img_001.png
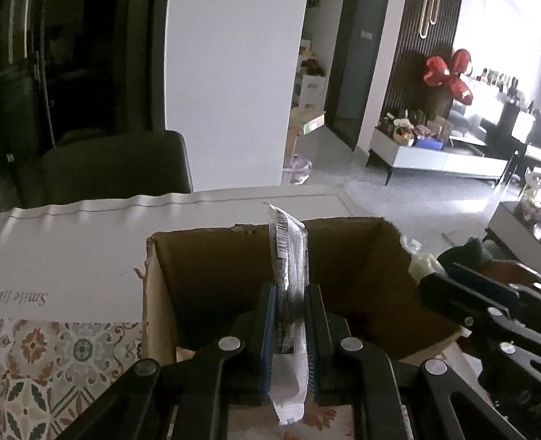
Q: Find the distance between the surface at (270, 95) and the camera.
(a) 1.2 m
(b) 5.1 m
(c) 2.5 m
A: a
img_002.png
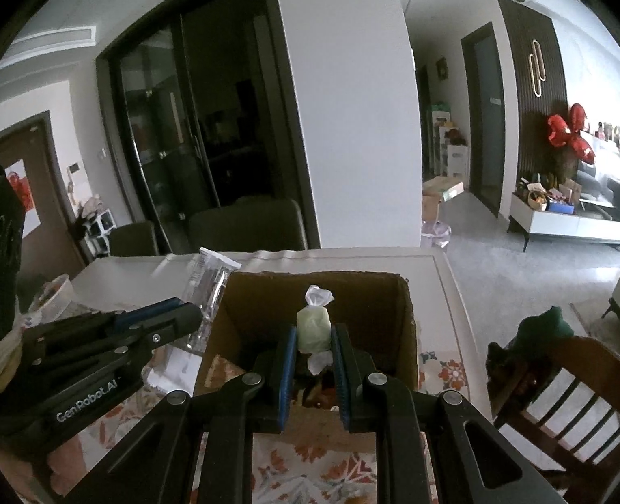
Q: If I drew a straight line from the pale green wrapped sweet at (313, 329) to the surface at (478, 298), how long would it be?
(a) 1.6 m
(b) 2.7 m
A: a
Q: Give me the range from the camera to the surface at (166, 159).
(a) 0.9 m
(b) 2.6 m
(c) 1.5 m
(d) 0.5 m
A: c
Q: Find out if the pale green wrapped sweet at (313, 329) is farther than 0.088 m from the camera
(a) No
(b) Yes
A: b
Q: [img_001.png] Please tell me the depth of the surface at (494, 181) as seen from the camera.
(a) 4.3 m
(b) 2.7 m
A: b
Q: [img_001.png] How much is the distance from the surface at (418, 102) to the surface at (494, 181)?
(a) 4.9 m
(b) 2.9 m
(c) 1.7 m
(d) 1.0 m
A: c
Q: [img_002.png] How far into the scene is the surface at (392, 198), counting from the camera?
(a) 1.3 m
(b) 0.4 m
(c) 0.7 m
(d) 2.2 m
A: a
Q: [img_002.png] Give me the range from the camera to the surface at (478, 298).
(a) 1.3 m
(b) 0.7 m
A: a
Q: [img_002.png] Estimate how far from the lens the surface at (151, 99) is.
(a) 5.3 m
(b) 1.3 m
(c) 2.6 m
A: b
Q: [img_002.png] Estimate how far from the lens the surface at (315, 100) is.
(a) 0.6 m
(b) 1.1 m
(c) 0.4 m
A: b
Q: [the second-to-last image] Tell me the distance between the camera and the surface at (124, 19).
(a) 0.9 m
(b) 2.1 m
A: a
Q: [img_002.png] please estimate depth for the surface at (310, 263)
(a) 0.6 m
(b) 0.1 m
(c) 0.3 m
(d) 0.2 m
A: a
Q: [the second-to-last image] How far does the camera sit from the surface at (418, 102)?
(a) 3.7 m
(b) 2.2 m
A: b
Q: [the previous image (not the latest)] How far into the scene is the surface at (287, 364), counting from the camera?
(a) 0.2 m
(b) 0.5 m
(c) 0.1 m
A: c
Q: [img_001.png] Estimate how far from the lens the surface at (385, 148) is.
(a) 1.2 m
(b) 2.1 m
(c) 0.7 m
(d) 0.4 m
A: b
